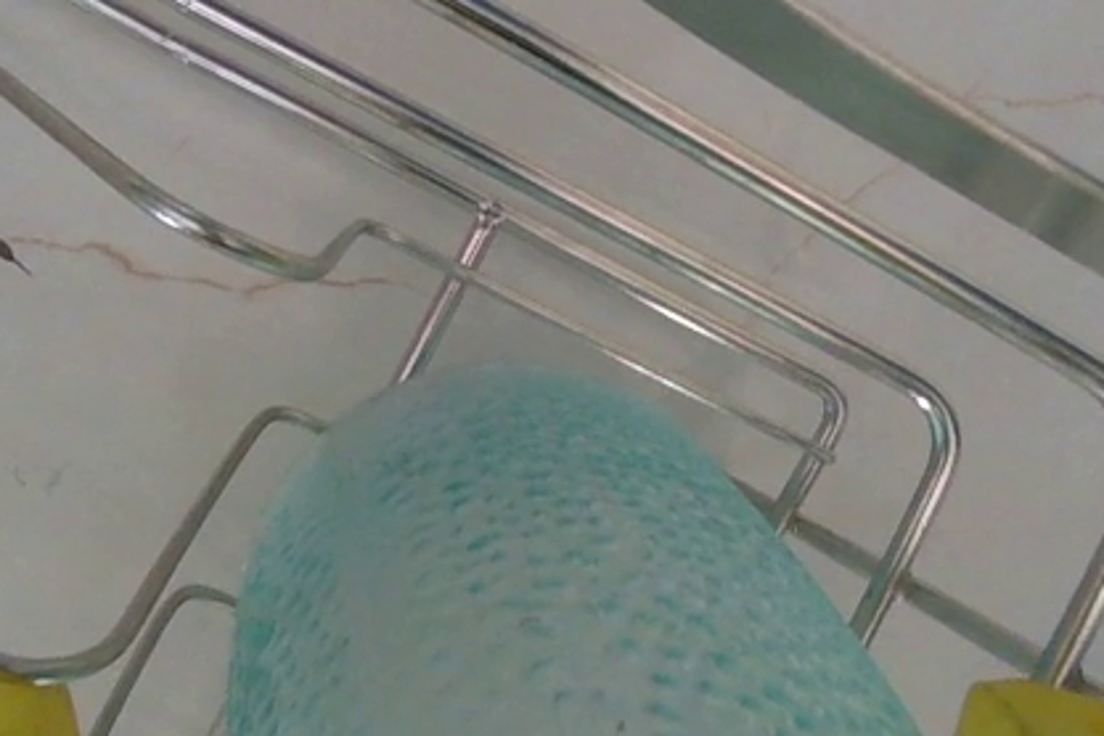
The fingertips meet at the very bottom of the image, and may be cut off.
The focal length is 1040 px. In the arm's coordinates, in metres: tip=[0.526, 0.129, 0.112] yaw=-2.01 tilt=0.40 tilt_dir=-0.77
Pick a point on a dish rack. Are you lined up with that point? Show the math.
Dish rack: at (930, 414)
Where the gripper would land: (515, 726)
Error right in the image: about 0.089 m
Error up in the image: about 0.013 m
Image right, in the arm's axes = (cos(yaw), sin(yaw)) = (cos(-2.01), sin(-2.01)) = (-0.425, -0.905)
Image up, in the arm's axes = (-sin(yaw), cos(yaw)) = (0.905, -0.425)
Move = error right * image right + error up * image up = 0.089 * (-0.425, -0.905) + 0.013 * (0.905, -0.425) = (-0.026, -0.086) m
Target = tip + move = (0.526, 0.129) + (-0.026, -0.086) = (0.500, 0.043) m
Distance to move = sqrt((-0.026)^2 + (-0.086)^2) = 0.090 m
Lined up (within 0.02 m)? 0.090 >= 0.02, so no
